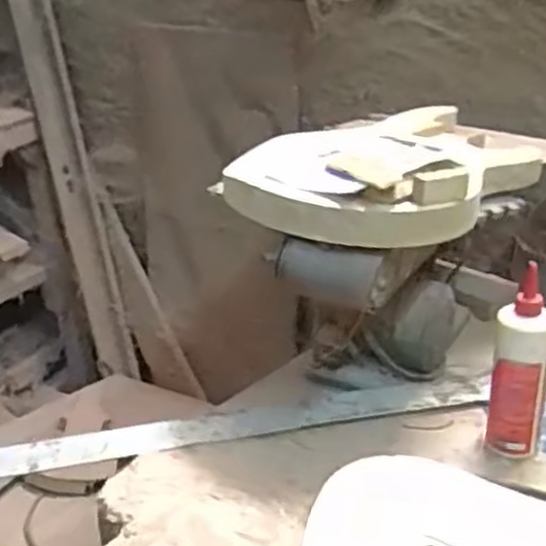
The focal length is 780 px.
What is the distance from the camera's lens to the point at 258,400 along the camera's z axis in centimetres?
101.9

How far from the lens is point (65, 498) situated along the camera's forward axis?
1407 millimetres

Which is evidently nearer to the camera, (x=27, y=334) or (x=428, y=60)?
(x=428, y=60)

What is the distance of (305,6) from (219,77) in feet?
0.875

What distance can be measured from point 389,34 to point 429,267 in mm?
438

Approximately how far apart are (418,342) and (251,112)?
743 millimetres

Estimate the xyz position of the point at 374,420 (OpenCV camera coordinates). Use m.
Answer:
(0.132, 0.192, 0.993)

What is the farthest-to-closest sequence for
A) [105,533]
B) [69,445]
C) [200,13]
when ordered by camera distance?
[200,13], [69,445], [105,533]

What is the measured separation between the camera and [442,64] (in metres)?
1.380

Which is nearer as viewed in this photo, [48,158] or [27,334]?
[48,158]

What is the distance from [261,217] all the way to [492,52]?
657 millimetres

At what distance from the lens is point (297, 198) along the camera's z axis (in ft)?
2.839

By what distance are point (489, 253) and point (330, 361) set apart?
0.511m

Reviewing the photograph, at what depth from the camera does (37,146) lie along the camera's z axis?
5.764ft

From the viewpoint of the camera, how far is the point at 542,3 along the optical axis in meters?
1.263

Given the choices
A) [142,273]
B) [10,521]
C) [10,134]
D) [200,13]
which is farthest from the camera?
[142,273]

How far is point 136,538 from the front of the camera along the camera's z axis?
82.2 cm

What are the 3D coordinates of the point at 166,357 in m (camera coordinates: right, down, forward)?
(-0.259, 0.208, 1.897)

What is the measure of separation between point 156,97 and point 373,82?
0.493m

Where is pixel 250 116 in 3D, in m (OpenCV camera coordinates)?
(-0.044, -0.318, 1.614)

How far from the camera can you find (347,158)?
0.968m

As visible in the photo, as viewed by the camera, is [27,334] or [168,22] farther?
[27,334]

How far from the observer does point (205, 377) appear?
6.144ft
